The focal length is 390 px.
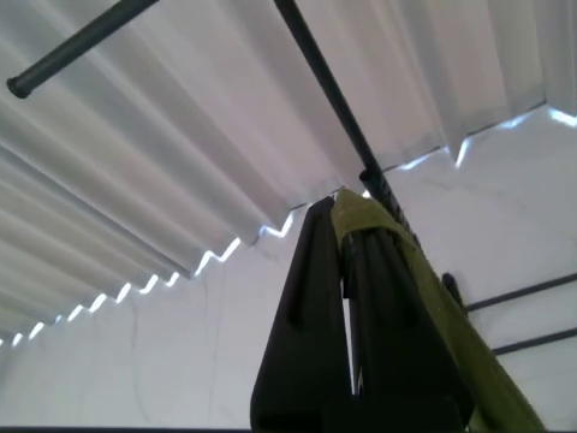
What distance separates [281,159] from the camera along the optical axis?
153.8cm

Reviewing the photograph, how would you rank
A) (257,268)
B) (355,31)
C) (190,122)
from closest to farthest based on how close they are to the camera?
(355,31) < (190,122) < (257,268)

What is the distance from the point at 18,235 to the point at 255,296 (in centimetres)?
104.8

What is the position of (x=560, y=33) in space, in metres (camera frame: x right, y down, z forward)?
(0.820, -0.553, 1.135)

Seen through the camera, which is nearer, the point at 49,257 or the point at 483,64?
the point at 483,64

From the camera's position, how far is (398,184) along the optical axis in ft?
5.055

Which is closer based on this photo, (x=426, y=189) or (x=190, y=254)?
(x=426, y=189)

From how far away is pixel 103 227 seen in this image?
1.651 metres

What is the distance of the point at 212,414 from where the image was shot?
1.406 m

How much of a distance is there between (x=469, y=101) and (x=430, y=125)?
0.151 meters

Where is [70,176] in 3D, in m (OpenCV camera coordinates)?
(-0.807, -0.150, 1.474)

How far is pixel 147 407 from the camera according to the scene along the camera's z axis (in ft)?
5.184

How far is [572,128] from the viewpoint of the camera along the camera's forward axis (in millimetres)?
1289

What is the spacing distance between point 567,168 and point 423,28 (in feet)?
2.133

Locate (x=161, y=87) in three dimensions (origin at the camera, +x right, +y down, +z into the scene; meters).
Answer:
(-0.406, -0.417, 1.270)

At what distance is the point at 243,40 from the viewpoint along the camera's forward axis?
1.137 metres

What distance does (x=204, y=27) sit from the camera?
1120mm

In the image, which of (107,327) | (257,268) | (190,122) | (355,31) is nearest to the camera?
(355,31)

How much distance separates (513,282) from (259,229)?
1.046 m

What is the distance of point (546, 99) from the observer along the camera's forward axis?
53.26 inches

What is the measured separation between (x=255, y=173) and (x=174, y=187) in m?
0.321

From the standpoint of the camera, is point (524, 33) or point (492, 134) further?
point (492, 134)

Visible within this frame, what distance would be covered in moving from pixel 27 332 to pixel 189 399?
1442 mm
